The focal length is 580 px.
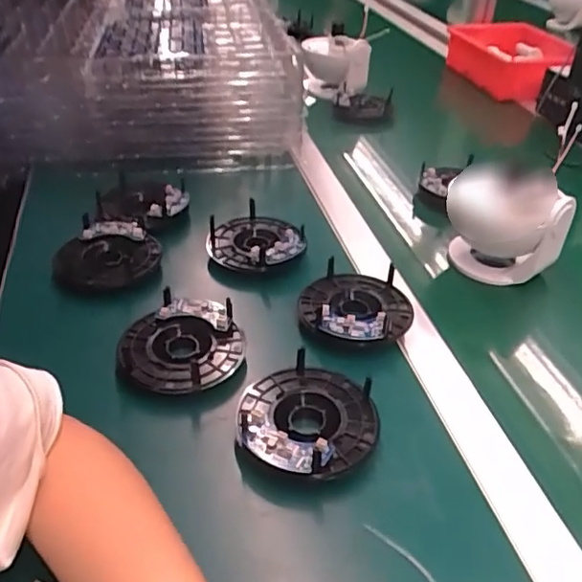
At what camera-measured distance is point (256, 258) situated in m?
0.575

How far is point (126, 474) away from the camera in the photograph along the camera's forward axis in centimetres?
32.7

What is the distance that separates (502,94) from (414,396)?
95.2cm

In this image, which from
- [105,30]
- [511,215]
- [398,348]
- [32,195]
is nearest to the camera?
[398,348]

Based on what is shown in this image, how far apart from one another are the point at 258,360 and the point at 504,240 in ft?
0.921

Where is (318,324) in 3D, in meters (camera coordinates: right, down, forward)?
(0.023, 0.028, 0.499)

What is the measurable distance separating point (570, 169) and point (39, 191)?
2.402 feet

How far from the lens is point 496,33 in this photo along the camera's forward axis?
1.250m

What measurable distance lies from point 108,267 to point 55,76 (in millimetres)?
297

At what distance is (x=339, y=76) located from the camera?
103.5 centimetres

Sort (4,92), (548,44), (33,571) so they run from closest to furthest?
(33,571)
(4,92)
(548,44)

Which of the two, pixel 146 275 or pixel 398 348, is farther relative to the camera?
pixel 146 275

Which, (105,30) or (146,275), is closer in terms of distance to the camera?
(146,275)

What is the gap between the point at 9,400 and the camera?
30.5 centimetres

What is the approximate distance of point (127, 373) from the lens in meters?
0.459

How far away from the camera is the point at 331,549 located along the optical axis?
37.0 centimetres

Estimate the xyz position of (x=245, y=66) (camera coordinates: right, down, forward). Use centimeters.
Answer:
(-5.7, -28.0, 72.9)

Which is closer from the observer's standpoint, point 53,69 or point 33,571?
point 33,571

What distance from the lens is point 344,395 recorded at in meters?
0.444

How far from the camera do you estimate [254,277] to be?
57.3cm

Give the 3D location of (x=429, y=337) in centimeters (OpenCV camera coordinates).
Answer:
(12.6, 4.2, 53.4)

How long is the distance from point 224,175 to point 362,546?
53.5cm

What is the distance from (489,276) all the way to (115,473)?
1.413ft
